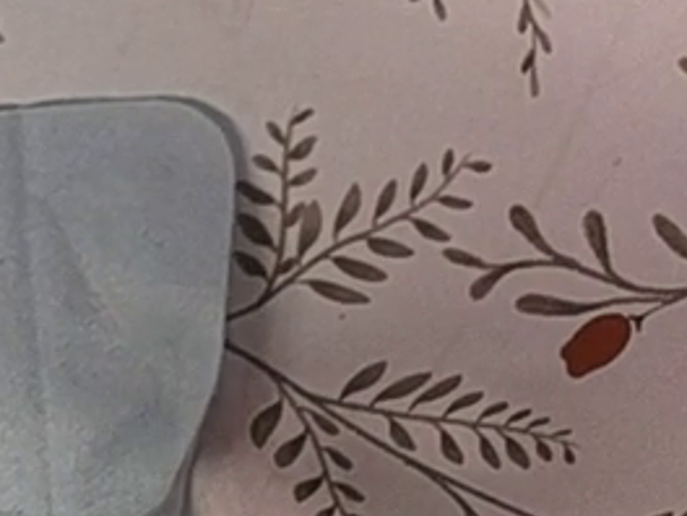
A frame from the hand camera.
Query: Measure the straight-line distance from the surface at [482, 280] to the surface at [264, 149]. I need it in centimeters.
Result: 3.5 centimeters
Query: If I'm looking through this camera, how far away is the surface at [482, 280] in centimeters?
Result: 12.1 centimeters
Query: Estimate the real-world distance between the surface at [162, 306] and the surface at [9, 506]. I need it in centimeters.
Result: 4.2 centimeters
